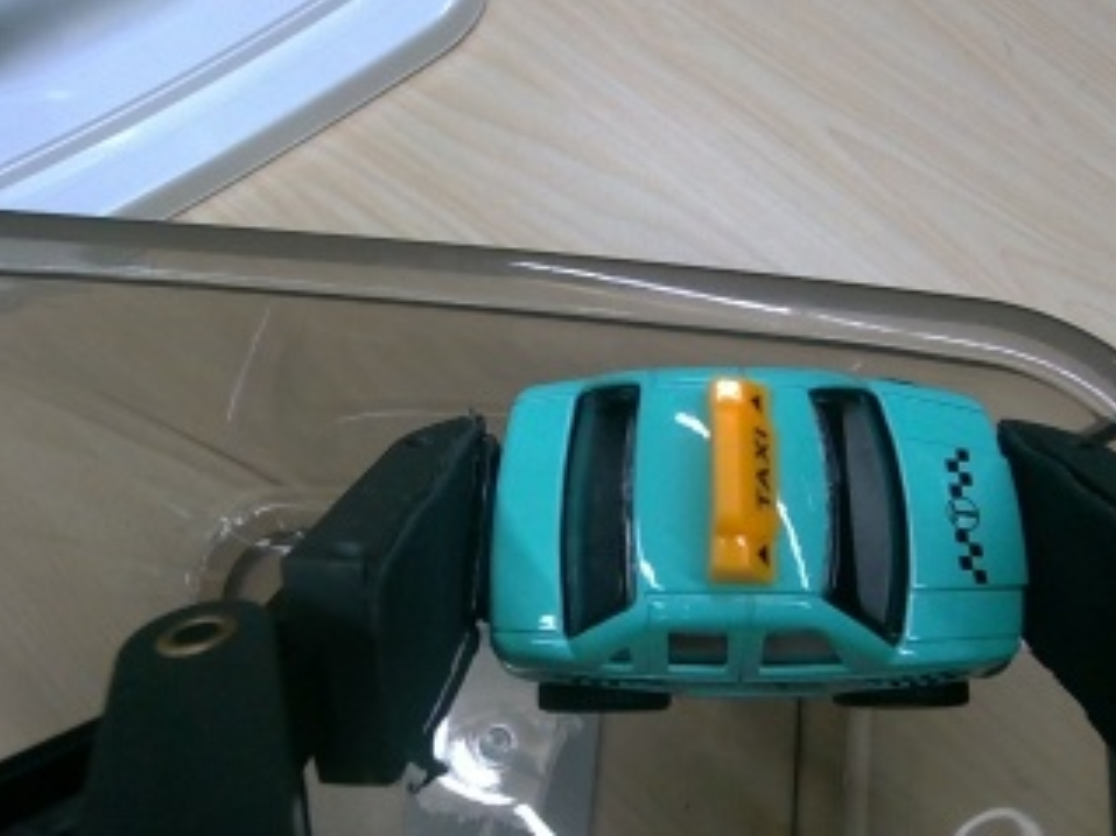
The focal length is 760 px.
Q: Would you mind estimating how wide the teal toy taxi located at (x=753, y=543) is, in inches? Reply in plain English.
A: Close to 1.4 inches.
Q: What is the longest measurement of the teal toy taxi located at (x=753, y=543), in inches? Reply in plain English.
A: Approximately 2.3 inches.
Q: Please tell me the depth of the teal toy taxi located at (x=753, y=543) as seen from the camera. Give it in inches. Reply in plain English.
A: Approximately 3.0 inches.
